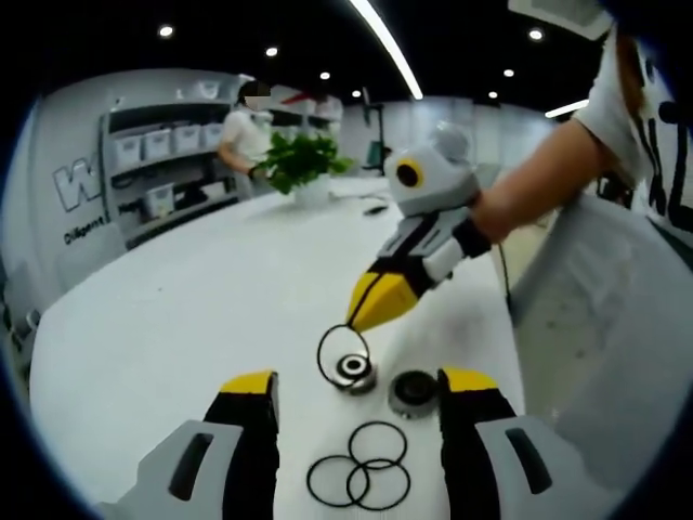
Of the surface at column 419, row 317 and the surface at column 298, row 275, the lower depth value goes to the surface at column 419, row 317.
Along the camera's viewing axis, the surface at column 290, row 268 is 404 millimetres out.
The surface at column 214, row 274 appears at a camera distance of 394 millimetres.
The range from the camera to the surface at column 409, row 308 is 160 millimetres.
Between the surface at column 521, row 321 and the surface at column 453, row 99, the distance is 5657 millimetres.
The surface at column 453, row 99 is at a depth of 3857 millimetres.
